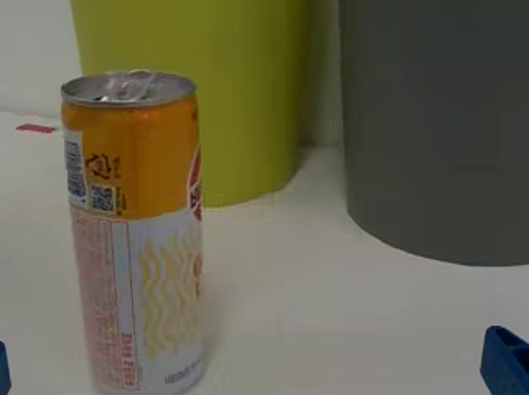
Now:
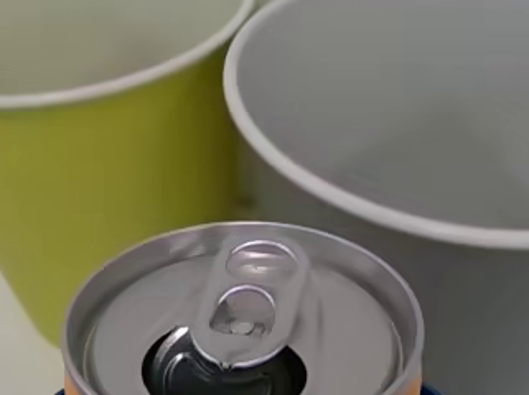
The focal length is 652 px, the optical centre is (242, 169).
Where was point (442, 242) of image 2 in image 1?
out of view
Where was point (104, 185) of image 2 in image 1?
out of view
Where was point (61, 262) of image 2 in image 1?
[168, 54]
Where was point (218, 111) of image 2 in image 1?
out of view
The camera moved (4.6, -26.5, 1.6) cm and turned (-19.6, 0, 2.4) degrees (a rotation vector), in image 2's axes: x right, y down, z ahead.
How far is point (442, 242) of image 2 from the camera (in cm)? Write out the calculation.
Match in image 1: out of view, so can't triangulate
Estimated depth ≈ 20.9 cm
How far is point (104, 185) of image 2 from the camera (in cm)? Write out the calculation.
Match in image 1: out of view, so can't triangulate
Estimated depth ≈ 31.7 cm
